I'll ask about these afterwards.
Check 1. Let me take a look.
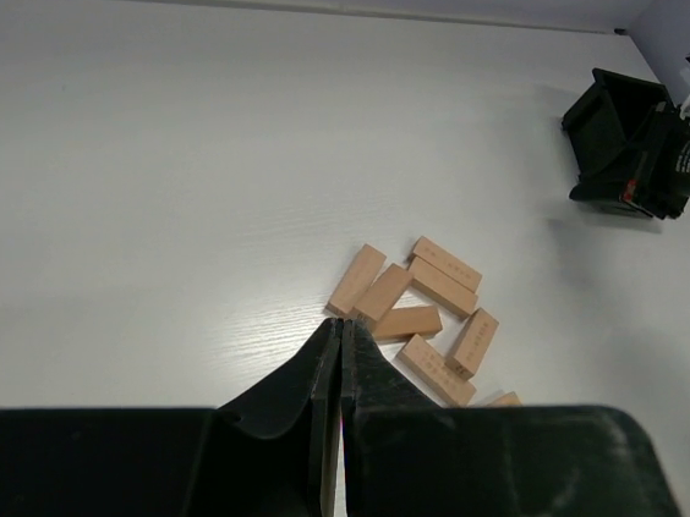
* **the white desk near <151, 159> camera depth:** 45.1 centimetres
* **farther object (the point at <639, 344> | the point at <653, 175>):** the point at <639, 344>
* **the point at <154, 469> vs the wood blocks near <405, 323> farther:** the wood blocks near <405, 323>
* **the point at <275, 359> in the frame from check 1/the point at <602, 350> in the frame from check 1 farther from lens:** the point at <602, 350> in the frame from check 1
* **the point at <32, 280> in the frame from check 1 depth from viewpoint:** 37.5 centimetres
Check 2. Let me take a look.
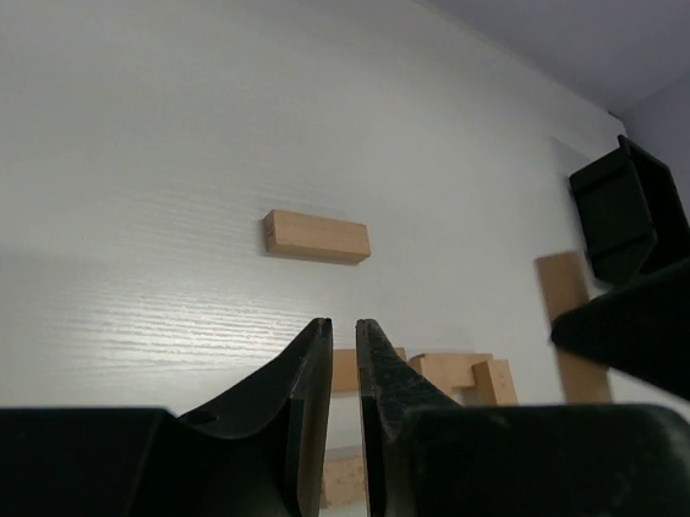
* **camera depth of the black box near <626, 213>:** 52.6 centimetres
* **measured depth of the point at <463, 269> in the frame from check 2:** 41.7 centimetres
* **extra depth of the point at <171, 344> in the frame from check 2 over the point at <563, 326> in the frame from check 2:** 6.6 centimetres
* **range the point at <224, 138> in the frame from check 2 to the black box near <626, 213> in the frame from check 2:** 44.6 centimetres
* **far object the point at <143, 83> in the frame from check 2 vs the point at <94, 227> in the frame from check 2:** the point at <143, 83> in the frame from check 2
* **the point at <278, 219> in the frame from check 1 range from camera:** 46.1 centimetres
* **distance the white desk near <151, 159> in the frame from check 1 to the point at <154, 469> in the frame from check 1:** 46.5 centimetres
